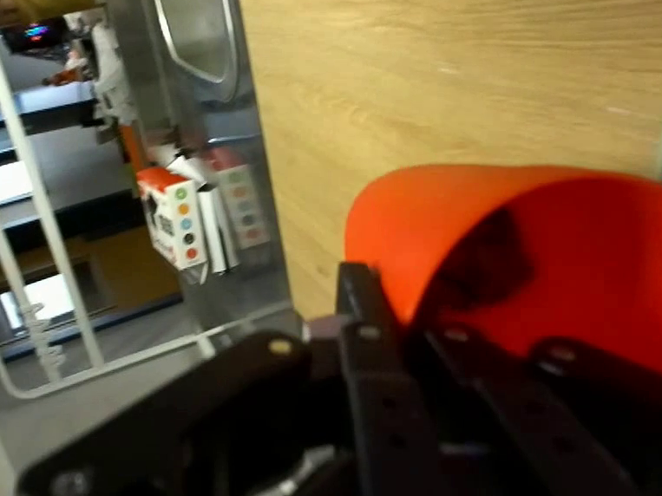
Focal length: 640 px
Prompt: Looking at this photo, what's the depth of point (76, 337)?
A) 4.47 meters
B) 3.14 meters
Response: B)

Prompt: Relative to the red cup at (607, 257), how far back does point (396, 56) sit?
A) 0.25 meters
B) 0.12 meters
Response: A)

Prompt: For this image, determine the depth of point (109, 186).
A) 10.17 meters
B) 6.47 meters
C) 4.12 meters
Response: C)

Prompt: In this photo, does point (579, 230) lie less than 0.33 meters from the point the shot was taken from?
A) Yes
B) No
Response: A)

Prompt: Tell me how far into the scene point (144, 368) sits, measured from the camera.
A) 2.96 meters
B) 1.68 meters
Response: A)

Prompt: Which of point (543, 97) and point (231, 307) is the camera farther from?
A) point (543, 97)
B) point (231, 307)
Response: B)

